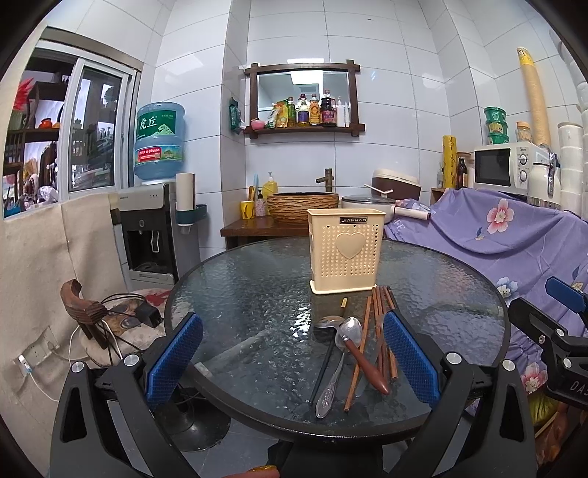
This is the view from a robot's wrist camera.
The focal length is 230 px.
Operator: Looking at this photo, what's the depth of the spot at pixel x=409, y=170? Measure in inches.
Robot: I'd say 52.4 in.
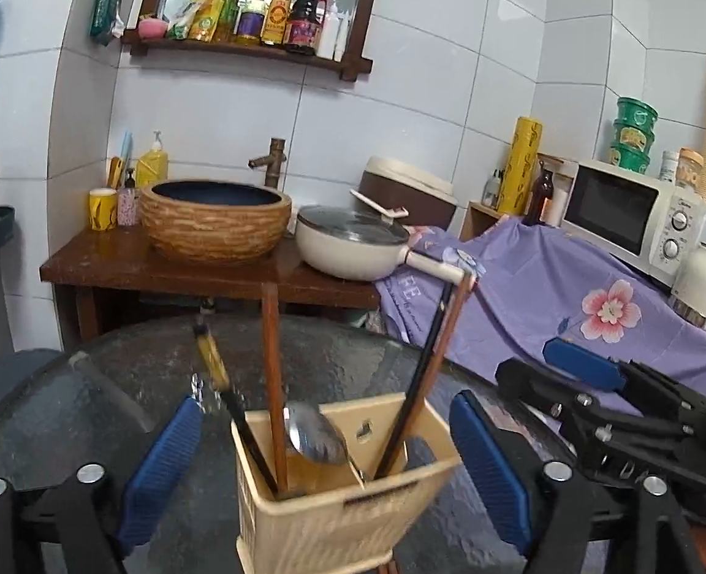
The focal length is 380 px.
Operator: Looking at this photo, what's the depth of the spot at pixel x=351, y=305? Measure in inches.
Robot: I'd say 34.1 in.
